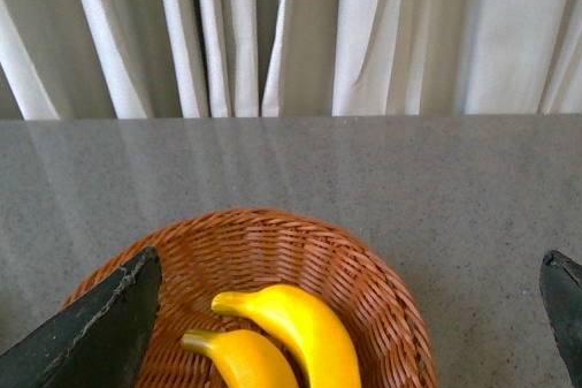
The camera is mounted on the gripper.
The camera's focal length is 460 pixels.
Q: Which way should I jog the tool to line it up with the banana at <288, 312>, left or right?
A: Left.
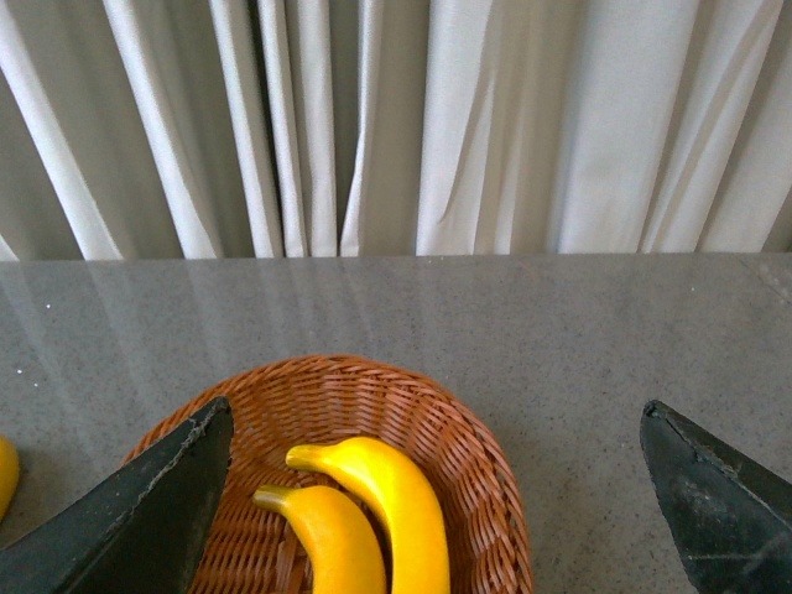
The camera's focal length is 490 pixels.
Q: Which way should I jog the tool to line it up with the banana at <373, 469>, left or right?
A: Left.
